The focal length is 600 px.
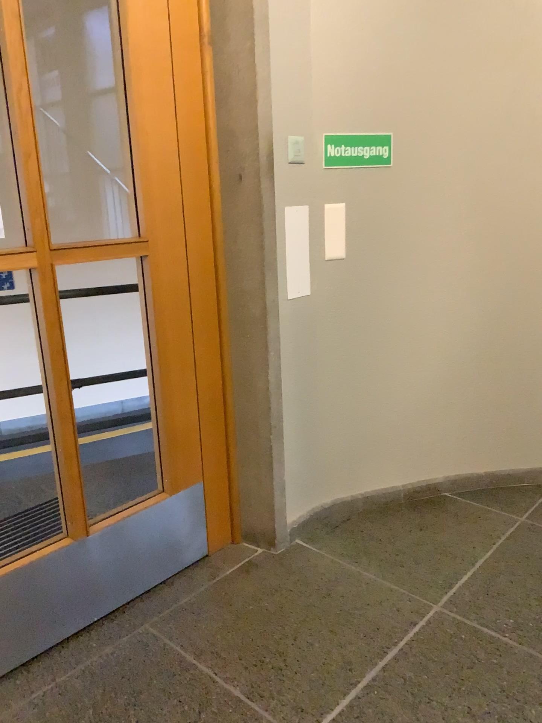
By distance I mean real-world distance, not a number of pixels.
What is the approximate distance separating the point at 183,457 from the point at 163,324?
0.52m

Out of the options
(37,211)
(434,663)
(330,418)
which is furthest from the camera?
(330,418)

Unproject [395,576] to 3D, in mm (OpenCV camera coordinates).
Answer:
(452, 801, 2164)

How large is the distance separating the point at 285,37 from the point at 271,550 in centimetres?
187

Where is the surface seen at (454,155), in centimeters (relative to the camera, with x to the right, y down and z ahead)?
(74, -79, 239)

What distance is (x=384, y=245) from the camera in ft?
7.85

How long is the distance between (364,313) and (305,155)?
0.66 m

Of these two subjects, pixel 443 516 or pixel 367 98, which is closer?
pixel 367 98

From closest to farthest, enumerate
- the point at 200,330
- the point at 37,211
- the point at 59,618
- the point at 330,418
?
1. the point at 37,211
2. the point at 59,618
3. the point at 200,330
4. the point at 330,418

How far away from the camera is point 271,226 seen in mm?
2094

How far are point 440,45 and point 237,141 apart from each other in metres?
0.95

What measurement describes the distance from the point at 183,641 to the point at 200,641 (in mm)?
53

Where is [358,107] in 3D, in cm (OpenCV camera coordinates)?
(33, -91, 223)

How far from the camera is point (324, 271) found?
231cm

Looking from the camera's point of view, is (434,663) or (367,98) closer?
(434,663)

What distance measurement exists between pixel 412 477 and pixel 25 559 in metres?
1.66

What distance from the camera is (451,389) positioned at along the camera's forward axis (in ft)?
8.70

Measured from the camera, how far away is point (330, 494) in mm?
2566

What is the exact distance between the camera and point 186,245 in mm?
2051

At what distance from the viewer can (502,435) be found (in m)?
2.75

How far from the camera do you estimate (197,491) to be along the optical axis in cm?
225

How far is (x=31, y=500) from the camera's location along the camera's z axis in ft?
9.34

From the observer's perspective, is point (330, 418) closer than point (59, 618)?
No
